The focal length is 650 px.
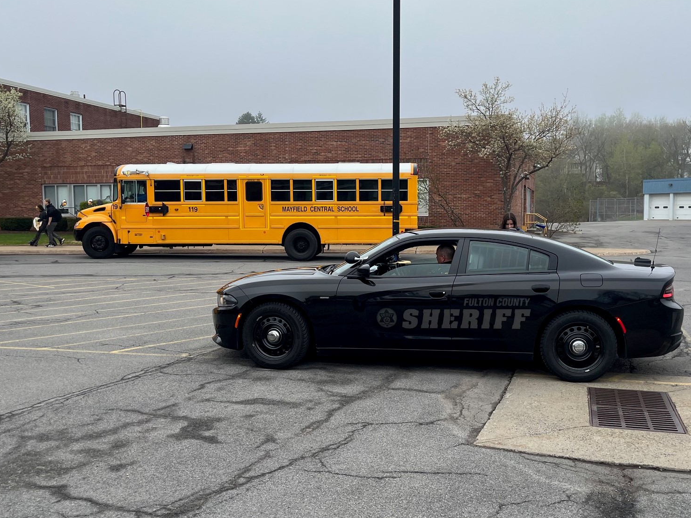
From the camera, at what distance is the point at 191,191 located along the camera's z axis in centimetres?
2026

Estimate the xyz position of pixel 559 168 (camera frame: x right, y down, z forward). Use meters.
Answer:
(23.37, -9.95, 71.12)

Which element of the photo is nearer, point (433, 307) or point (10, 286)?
point (433, 307)

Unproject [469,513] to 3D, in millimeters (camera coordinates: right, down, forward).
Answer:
(674, 1389, 3573)

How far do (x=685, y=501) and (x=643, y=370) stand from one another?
3178mm

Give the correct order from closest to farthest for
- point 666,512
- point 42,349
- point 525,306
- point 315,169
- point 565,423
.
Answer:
point 666,512, point 565,423, point 525,306, point 42,349, point 315,169

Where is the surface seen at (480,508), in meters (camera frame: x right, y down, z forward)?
(0.75, 1.39, 3.63)

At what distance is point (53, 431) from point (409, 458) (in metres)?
2.70

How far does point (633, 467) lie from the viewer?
422cm

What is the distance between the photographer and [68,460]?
4411 mm

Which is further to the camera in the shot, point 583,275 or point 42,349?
point 42,349

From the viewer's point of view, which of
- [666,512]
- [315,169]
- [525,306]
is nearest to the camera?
[666,512]

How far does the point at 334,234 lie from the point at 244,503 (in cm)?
1636

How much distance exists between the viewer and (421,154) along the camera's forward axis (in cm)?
2719

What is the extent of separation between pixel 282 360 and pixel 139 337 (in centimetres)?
266

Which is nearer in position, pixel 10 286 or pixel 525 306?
pixel 525 306

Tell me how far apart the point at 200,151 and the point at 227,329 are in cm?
2398

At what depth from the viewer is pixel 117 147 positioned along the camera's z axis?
3051 centimetres

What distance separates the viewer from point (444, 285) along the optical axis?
20.9 feet

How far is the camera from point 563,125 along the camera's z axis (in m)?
26.7

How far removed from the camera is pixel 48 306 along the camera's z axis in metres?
11.1

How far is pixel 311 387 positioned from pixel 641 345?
10.1 ft

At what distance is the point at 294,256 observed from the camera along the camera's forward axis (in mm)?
19959
